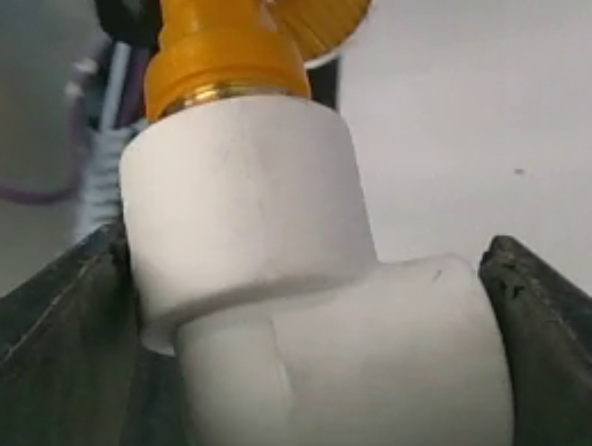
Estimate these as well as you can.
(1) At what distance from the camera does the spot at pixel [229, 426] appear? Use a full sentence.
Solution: Relative to the camera, the spot at pixel [229, 426] sits at a depth of 121 millimeters.
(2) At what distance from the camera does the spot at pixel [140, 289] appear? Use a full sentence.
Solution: Relative to the camera, the spot at pixel [140, 289] sits at a depth of 130 millimeters.
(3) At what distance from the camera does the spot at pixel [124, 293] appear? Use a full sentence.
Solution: Relative to the camera, the spot at pixel [124, 293] sits at a depth of 133 millimeters.
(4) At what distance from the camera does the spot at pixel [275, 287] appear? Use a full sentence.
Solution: Relative to the camera, the spot at pixel [275, 287] sits at a depth of 120 millimeters.
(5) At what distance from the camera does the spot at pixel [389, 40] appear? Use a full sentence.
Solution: Relative to the camera, the spot at pixel [389, 40] sits at a depth of 525 millimeters.
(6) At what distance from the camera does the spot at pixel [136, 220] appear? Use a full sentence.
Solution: Relative to the camera, the spot at pixel [136, 220] sits at a depth of 131 millimeters.
